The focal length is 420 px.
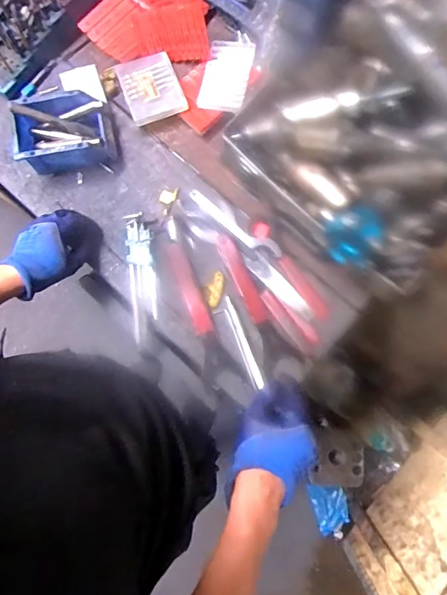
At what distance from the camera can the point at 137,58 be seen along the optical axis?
73.3 cm

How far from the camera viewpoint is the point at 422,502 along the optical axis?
44.17 inches

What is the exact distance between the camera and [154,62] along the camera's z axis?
0.72m

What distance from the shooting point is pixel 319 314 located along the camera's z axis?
26.30 inches

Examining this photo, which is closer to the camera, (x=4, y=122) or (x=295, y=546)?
(x=4, y=122)

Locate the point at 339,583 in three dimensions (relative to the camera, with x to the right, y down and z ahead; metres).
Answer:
(0.350, 0.861, 1.265)

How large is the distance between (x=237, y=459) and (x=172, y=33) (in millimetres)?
693

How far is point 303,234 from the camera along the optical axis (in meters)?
0.66

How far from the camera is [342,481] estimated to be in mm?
1211

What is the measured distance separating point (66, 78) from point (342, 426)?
110.9cm

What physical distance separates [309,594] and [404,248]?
118.3cm

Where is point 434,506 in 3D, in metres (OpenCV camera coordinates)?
(0.541, 0.537, 1.080)

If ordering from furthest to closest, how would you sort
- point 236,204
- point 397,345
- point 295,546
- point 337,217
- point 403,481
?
point 295,546, point 403,481, point 397,345, point 236,204, point 337,217

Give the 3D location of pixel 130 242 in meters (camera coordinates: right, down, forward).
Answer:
(-0.150, -0.089, 0.679)

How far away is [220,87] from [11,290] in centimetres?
48.9

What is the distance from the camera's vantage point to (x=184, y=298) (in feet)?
2.23

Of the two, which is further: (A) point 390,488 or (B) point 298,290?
(A) point 390,488

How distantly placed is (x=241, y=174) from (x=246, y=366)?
310mm

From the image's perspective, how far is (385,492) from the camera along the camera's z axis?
4.099ft

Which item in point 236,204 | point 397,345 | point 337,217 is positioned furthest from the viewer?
point 397,345

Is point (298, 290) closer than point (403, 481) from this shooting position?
Yes

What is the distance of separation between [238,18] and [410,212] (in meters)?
0.46

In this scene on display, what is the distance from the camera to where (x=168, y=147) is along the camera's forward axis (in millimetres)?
727
